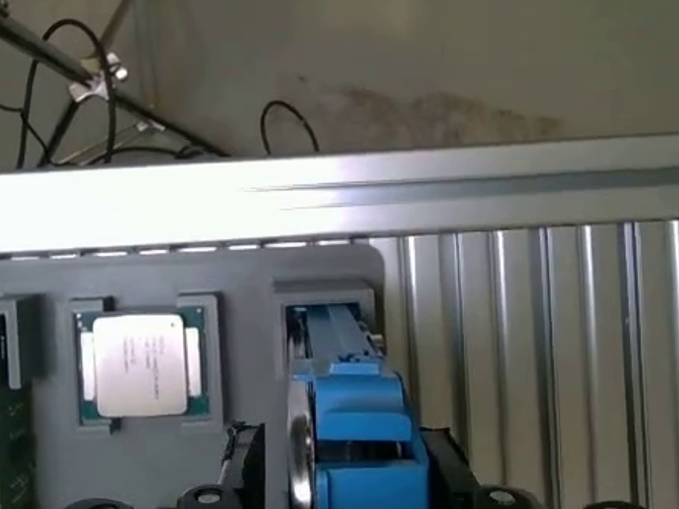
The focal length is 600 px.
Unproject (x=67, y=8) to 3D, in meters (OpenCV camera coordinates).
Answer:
(-0.497, -0.451, 1.035)

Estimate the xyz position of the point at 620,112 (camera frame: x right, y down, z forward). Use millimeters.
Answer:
(522, -267, 1142)

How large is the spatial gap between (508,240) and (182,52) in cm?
93.4

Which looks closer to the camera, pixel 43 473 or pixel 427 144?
pixel 43 473

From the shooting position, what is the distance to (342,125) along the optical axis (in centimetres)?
109.5

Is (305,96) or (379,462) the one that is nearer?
(379,462)

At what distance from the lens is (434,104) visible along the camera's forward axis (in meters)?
1.111

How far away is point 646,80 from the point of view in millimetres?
1144

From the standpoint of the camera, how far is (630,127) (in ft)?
3.759

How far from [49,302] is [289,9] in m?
0.950

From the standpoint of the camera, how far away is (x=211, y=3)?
1.058m

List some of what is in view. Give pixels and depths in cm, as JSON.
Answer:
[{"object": "disk", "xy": [368, 486], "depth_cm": 10.3}, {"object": "small square chip", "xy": [142, 366], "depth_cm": 24.2}, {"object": "grey holder", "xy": [246, 302], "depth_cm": 25.8}, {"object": "ribbed tabletop", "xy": [569, 348], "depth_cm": 28.1}]

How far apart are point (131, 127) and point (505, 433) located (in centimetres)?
85.7

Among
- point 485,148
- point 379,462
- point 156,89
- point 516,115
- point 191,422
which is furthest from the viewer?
point 516,115

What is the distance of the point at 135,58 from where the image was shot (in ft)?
3.441

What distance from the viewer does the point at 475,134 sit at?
3.678 feet

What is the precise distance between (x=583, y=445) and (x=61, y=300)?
0.241 metres

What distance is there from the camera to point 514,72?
1.123 meters
